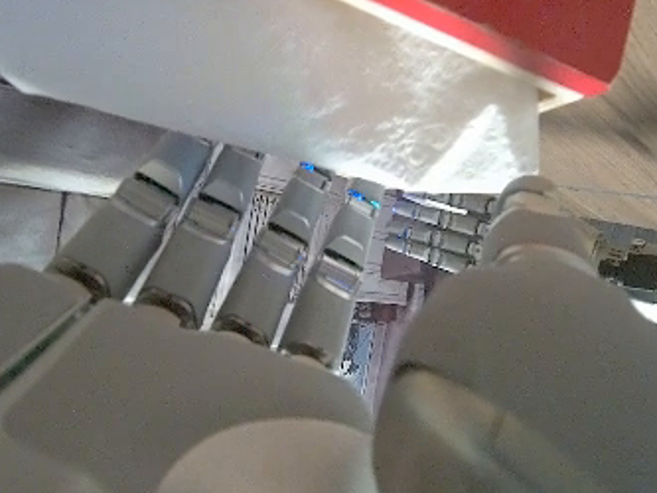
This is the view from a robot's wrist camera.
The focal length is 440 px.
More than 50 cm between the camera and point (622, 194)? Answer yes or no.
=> yes
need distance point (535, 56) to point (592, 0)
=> They're about 2.1 cm apart.
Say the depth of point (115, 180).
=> That's 59.7 cm.
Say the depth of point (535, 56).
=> 11.8 cm or so.
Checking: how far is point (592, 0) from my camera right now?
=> I'd say 12.0 cm.
